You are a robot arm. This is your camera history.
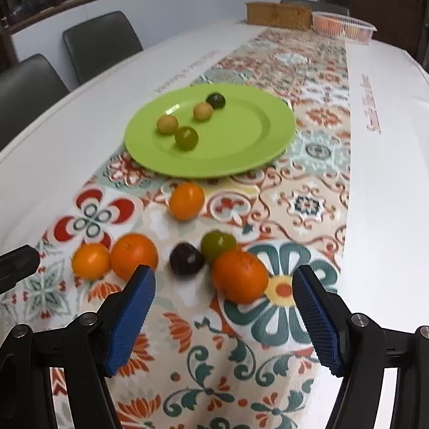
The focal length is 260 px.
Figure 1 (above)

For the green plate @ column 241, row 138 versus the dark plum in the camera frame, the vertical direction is up.
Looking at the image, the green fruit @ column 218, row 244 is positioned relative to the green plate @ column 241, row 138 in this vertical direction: down.
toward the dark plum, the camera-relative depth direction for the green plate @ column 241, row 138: closer
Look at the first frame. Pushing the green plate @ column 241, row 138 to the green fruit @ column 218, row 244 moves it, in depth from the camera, closer
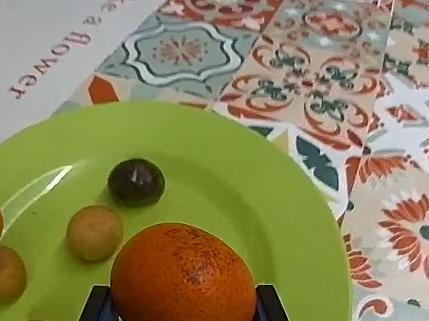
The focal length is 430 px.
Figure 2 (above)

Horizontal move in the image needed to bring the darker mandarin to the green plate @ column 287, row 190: right.
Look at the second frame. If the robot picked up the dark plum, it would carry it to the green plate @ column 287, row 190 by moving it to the right in the frame.
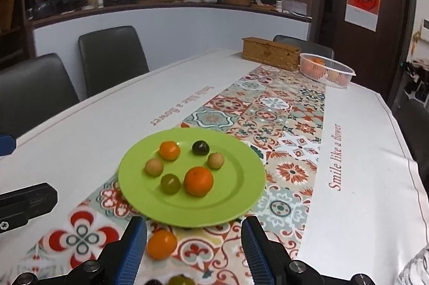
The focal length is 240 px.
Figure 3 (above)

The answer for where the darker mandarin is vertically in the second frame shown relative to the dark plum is down.
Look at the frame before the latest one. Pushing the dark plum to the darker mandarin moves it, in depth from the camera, closer
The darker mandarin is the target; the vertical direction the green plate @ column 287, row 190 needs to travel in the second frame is down.
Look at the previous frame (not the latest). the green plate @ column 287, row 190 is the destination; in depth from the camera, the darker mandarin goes farther
